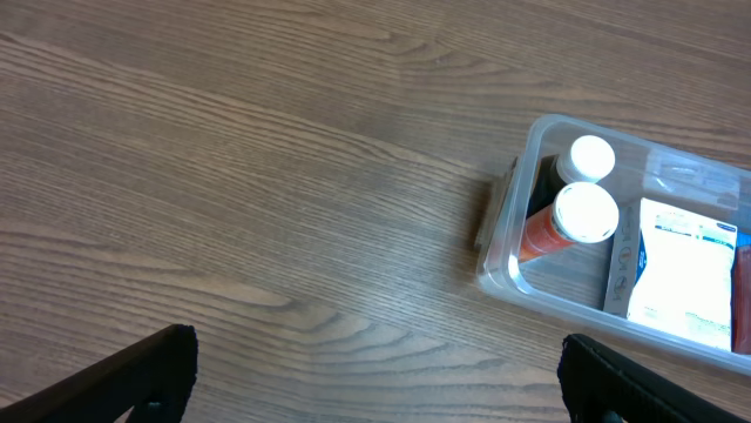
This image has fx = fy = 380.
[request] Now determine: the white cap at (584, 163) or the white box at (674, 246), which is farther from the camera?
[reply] white box
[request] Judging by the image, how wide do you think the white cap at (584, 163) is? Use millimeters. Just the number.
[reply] 34
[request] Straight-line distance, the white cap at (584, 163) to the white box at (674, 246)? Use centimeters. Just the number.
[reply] 14.3
